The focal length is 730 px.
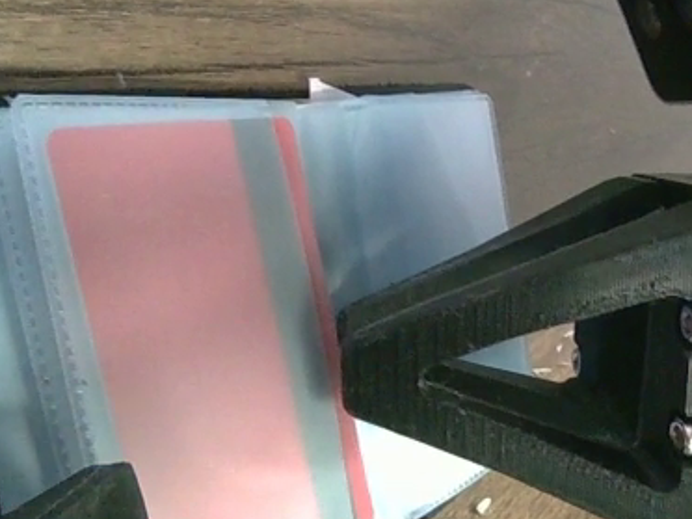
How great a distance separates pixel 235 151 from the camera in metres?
0.135

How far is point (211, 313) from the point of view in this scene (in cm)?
12.7

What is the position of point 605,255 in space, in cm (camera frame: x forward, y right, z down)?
(12.2, 4.5, -0.1)

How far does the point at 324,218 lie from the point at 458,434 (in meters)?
0.050

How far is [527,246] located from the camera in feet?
0.498

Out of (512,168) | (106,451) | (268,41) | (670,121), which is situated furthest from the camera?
(670,121)

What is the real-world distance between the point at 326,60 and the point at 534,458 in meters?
0.099

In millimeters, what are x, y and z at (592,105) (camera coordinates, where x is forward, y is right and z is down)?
(282, 99, -62)

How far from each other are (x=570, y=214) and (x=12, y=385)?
4.24 inches

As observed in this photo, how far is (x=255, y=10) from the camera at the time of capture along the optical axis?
0.154 m

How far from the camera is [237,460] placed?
129 millimetres

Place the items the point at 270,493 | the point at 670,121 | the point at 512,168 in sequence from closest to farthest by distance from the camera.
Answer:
the point at 270,493 → the point at 512,168 → the point at 670,121

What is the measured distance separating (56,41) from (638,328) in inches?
4.90

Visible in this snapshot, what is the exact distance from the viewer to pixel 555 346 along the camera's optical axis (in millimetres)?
241

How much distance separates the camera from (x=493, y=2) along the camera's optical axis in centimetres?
22.9

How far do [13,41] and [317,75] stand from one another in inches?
2.59

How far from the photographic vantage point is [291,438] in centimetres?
13.9

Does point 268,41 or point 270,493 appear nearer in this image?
point 270,493

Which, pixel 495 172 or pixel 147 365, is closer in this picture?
pixel 147 365

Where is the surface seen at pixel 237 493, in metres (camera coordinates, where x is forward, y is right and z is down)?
(0.129, -0.018, 0.040)

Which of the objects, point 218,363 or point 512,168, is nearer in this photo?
point 218,363

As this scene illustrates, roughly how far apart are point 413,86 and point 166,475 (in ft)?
0.388

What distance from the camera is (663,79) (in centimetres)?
15.4
